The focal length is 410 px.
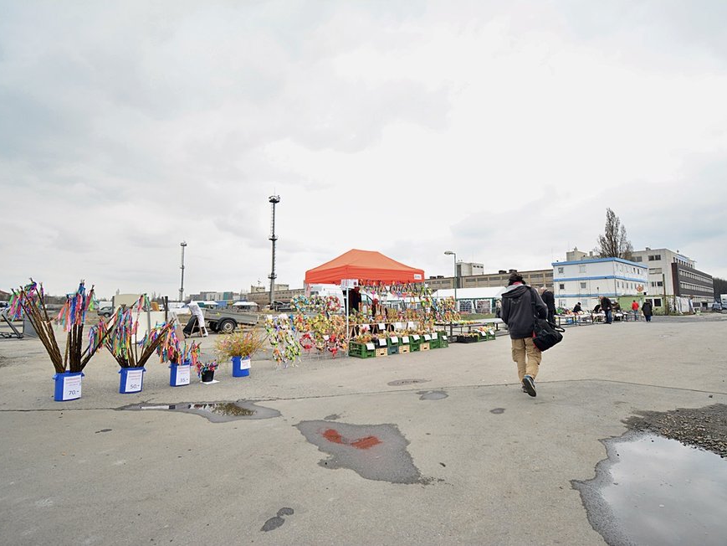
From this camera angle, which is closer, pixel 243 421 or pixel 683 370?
pixel 243 421

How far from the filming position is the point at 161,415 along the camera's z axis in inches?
225

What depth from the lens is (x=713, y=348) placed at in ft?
36.1

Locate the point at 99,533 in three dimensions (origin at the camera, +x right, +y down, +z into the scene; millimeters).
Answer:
(-1718, 1697, 2681)

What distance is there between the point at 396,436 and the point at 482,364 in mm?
5378

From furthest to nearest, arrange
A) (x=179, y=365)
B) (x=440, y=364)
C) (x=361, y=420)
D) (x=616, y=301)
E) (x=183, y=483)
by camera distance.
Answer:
(x=616, y=301)
(x=440, y=364)
(x=179, y=365)
(x=361, y=420)
(x=183, y=483)

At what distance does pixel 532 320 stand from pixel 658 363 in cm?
476

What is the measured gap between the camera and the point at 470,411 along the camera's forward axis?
17.7 feet

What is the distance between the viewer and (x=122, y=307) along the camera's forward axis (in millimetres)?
7212

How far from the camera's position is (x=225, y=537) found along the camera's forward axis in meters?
2.59

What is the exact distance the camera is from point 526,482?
10.8 ft

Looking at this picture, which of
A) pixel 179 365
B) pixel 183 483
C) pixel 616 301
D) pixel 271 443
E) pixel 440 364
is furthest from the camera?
pixel 616 301

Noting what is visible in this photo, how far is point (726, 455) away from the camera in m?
3.77

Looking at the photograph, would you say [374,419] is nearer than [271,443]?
No

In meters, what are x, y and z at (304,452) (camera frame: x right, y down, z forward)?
(-0.58, 1.79, 4.09)

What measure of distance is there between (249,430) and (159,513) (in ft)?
6.44

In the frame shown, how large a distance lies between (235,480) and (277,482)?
1.21 feet

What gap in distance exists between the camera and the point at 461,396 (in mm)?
6231

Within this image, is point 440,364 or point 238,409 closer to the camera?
point 238,409

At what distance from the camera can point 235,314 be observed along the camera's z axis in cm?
2293

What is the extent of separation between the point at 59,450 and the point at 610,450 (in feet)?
18.3

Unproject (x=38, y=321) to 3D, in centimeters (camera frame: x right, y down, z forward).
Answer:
(-536, 80, 679)

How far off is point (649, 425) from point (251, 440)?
14.8ft
